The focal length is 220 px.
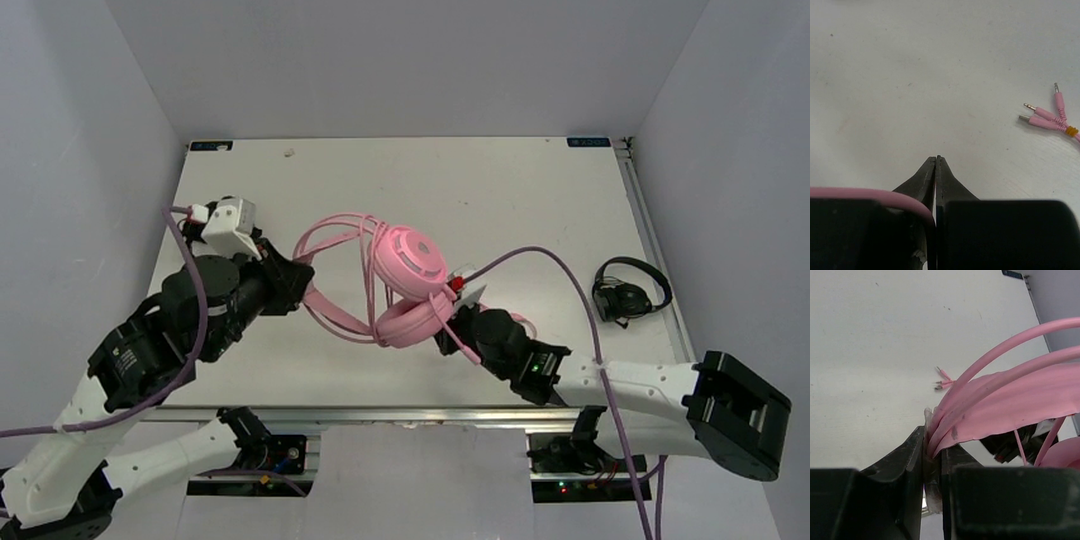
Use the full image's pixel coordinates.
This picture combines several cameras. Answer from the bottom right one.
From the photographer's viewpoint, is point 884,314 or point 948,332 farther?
point 948,332

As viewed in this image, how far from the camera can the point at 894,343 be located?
536 mm

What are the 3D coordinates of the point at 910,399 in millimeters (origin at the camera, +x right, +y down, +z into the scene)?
(-80, -12, 513)

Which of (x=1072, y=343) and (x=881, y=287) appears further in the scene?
(x=1072, y=343)

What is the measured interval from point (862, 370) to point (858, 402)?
7.4 centimetres

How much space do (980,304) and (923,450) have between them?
0.700m

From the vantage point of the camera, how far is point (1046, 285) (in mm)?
865

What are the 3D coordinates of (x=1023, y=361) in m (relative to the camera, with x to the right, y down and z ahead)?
(0.258, -0.143, 0.728)

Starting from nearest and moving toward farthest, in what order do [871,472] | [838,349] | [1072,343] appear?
[871,472] < [838,349] < [1072,343]

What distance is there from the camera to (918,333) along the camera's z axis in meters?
0.575

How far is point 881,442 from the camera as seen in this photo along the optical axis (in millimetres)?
458

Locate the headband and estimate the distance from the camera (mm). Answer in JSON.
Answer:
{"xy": [1031, 390], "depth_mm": 105}

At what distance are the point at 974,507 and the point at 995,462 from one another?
56.6 centimetres

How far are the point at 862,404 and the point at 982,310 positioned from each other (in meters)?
0.487

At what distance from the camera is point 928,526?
1.480 feet

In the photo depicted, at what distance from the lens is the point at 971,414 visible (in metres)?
0.108

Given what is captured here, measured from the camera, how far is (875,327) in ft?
1.720

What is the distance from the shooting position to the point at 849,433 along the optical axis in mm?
435
